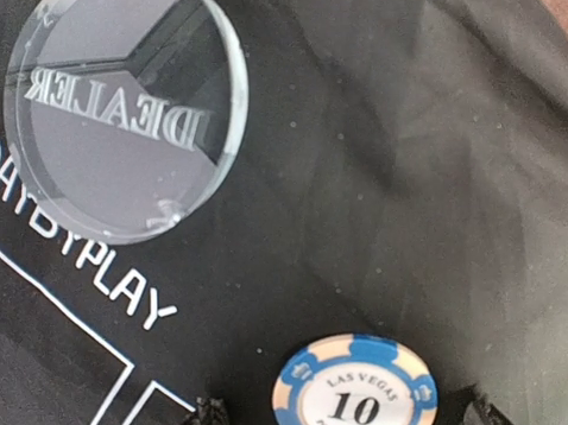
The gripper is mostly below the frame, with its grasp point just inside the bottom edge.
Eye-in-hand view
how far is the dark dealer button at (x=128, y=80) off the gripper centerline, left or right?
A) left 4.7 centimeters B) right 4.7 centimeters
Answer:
A) left 4.7 centimeters
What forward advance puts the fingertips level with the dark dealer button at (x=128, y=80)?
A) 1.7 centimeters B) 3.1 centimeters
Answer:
A) 1.7 centimeters
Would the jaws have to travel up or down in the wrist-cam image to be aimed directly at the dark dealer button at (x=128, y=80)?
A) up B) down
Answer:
A) up
